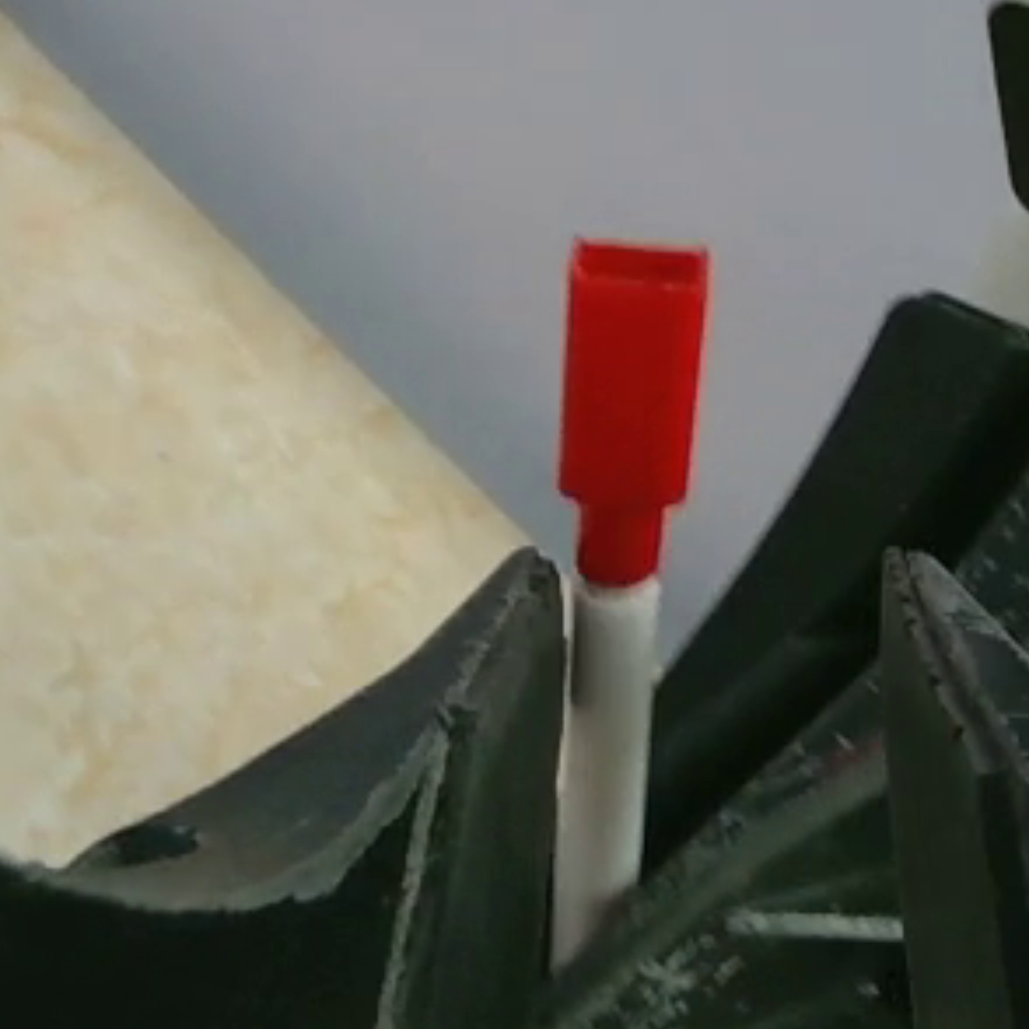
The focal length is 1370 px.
the red cap breadth ... 0.012 meters.
the red cap z-depth ... 0.119 meters.
